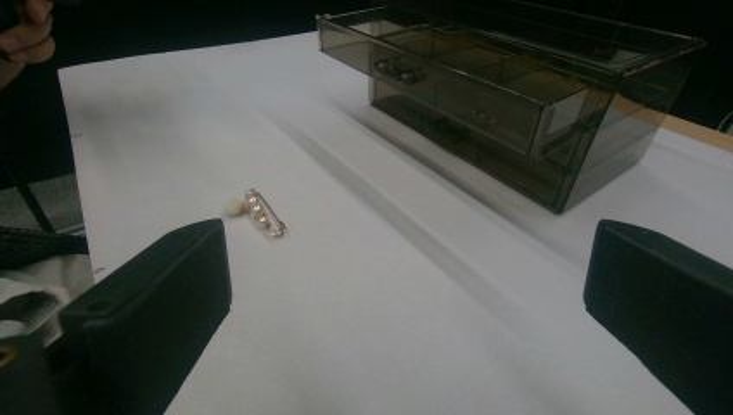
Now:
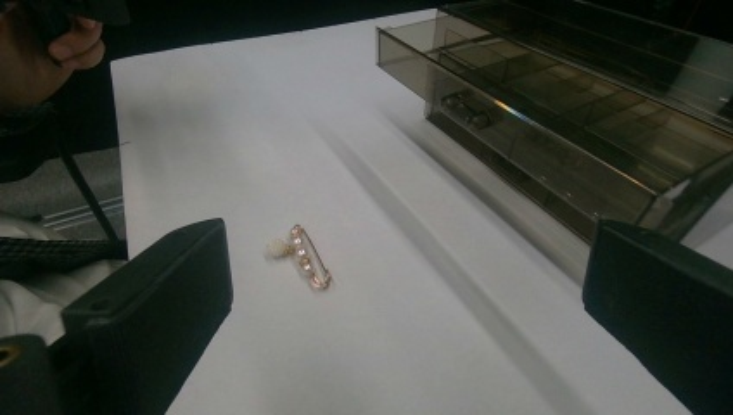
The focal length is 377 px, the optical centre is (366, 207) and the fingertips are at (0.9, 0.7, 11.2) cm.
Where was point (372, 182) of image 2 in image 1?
[321, 154]
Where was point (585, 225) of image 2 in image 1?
[518, 178]
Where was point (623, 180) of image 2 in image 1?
[523, 101]
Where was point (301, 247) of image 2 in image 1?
[256, 204]
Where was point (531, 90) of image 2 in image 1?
[456, 63]
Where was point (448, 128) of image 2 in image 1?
[391, 110]
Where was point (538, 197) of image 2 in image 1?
[471, 157]
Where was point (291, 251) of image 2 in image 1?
[246, 209]
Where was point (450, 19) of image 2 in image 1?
[383, 11]
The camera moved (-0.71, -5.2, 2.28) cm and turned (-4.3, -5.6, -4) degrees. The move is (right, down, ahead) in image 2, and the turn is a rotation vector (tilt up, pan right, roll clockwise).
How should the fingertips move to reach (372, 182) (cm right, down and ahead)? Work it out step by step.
Same point in image 1: (321, 154)
Lens distortion: small
Without the rotation = (321, 154) rotated by (4.3, 5.6, 4) degrees = (363, 123)
Parallax in y = 123 - 182 = -59 px
Pixels from centre = 123 - 207 = -84 px
Depth = (focal length × move down - pixels from centre × move ahead) / parallax = (377 × (-5.2) - (-84) × 2.28) / (-59) = (-1960.4 - (-191.52)) / (-59) = -1768.88 / (-59) = 30.0 cm
Right of the camera = (x - centre x) × depth / focal length = (372 - 366) × 30.0 / 377 = 0.5 cm
Down from the camera = (y - centre y) × depth / focal length = (182 - 207) × 30.0 / 377 = -2.0 cm
Offset = (right, down, depth) - fingertips = (0.5, -2.0, 30.0) - (0.9, 0.7, 11.2) = (-0.4, -2.7, 18.8) cm
Between the fingers? no
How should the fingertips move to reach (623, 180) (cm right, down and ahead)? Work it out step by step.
Same point in image 1: (523, 101)
Lens distortion: small
Without the rotation = (523, 101) rotated by (4.3, 5.6, 4) degrees = (581, 77)
Parallax in y = 77 - 180 = -103 px
Pixels from centre = 77 - 207 = -130 px
Depth = (focal length × move down - pixels from centre × move ahead) / parallax = (377 × (-5.2) - (-130) × 2.28) / (-103) = (-1960.4 - (-296.4)) / (-103) = -1664 / (-103) = 16.2 cm
Right of the camera = (x - centre x) × depth / focal length = (623 - 366) × 16.2 / 377 = 11.0 cm
Down from the camera = (y - centre y) × depth / focal length = (180 - 207) × 16.2 / 377 = -1.2 cm
Offset = (right, down, depth) - fingertips = (11.0, -1.2, 16.2) - (0.9, 0.7, 11.2) = (10.1, -1.9, 5.0) cm
Between the fingers? no
